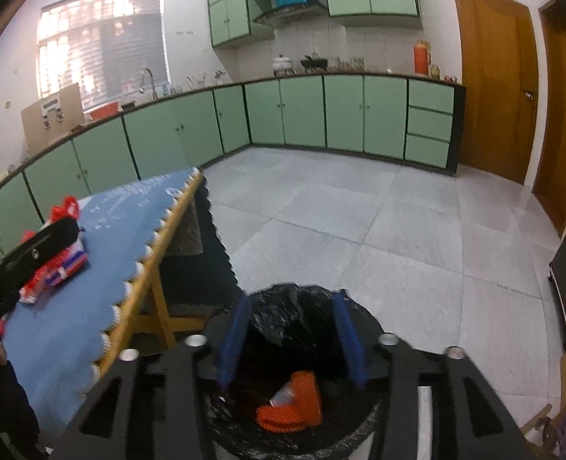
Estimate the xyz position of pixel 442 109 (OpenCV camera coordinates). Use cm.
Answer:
(120.3, -93.1, 131.4)

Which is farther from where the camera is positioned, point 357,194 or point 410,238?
point 357,194

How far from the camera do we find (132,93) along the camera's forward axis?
1689 mm

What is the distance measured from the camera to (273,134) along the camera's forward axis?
2.368 m

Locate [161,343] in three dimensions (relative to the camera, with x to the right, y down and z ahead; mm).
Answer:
(-257, 236, 404)

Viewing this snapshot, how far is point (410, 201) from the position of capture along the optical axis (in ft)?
4.226

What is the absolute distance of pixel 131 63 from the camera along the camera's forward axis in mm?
1522

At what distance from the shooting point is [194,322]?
0.566m

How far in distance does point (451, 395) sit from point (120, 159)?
1.971m

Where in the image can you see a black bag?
(291, 438)

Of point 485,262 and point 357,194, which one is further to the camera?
point 357,194

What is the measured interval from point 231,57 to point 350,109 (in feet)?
6.391

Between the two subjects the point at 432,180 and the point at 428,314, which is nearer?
the point at 428,314

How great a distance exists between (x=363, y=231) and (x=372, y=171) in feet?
2.696

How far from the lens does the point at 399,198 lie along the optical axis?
1330mm

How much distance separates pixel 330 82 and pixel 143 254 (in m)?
2.038

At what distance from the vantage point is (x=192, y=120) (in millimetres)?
1861

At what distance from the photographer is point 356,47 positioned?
1786 mm
